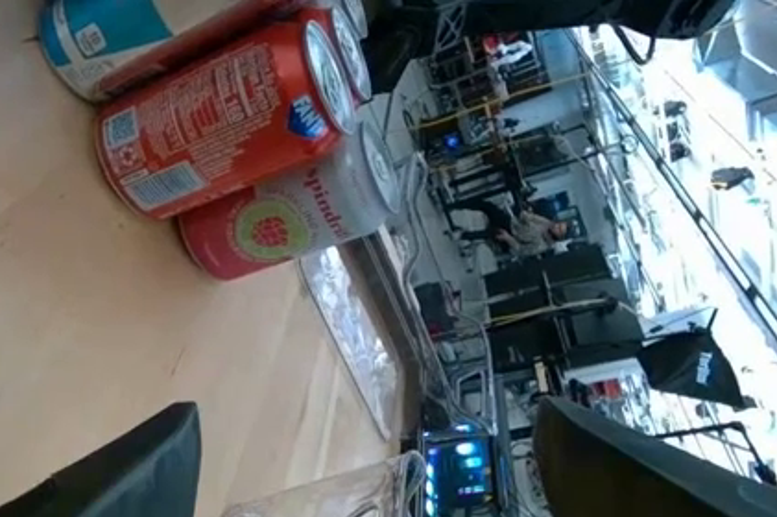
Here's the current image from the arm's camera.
| the can located at [248, 113] from gripper fingertips | 0.19 meters. |
